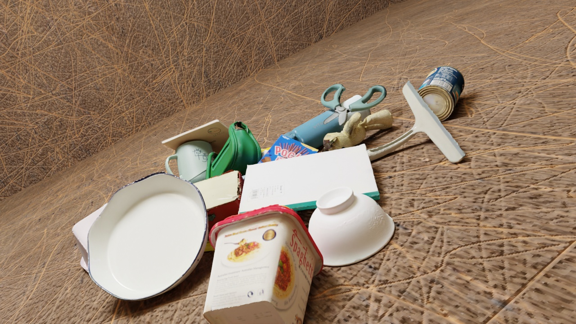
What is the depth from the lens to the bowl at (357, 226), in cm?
53.6
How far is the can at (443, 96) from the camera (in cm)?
79.4
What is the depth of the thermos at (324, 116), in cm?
91.6
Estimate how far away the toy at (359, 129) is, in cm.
81.8
